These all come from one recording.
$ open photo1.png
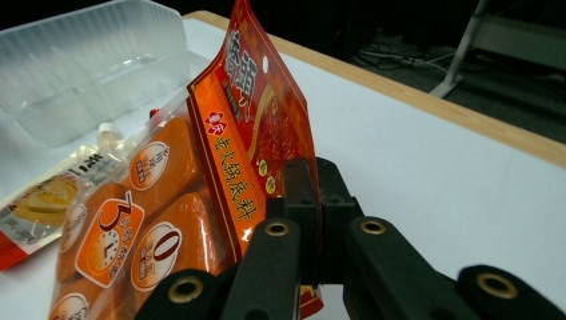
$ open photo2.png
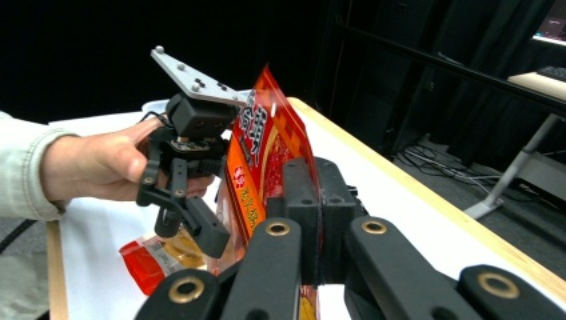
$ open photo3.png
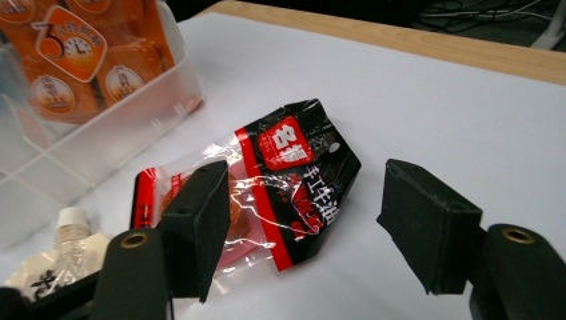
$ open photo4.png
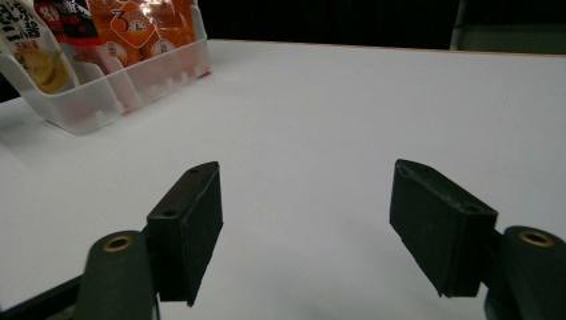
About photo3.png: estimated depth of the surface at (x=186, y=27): 45.7 cm.
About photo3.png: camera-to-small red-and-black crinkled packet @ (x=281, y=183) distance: 18.2 cm.
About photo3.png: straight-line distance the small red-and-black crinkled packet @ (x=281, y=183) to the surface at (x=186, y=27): 38.6 cm.
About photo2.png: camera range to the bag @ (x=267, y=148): 14.4 cm.
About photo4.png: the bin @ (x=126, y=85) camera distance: 34.5 cm.
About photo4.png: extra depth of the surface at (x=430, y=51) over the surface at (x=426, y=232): 30.8 cm.
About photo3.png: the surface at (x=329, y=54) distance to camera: 29.9 cm.
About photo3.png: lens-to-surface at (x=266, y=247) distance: 16.0 cm.
